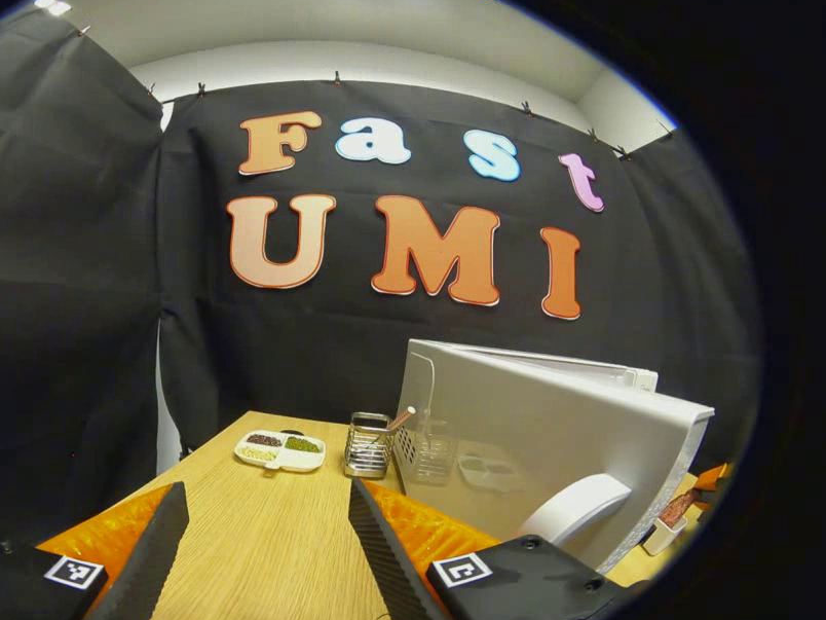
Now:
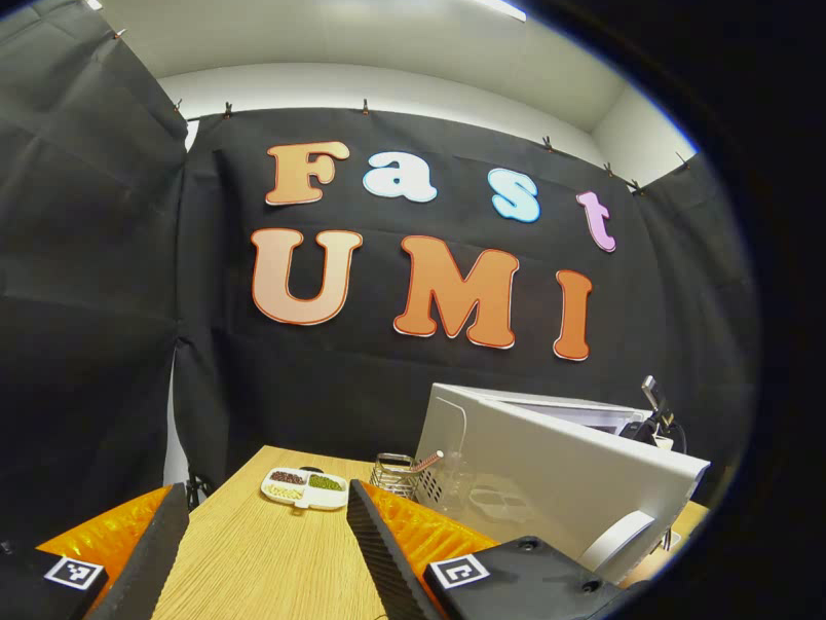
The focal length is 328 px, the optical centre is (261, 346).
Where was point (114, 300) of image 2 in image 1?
[94, 277]
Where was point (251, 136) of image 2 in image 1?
[224, 112]
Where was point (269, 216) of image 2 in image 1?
[243, 186]
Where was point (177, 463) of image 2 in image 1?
[168, 433]
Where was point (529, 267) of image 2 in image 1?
[511, 224]
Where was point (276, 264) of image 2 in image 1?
[252, 231]
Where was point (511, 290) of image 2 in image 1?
[492, 247]
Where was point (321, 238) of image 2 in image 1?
[294, 203]
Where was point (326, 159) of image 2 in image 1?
[298, 129]
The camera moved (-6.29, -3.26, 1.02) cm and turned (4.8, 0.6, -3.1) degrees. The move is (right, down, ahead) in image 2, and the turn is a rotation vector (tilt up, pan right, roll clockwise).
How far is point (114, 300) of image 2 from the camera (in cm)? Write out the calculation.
In image 1: (94, 277)
Lens distortion: too large to triangulate
Estimated depth ≈ 73.1 cm
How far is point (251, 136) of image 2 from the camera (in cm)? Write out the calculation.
In image 1: (224, 112)
Lens distortion: too large to triangulate
Estimated depth ≈ 101.5 cm
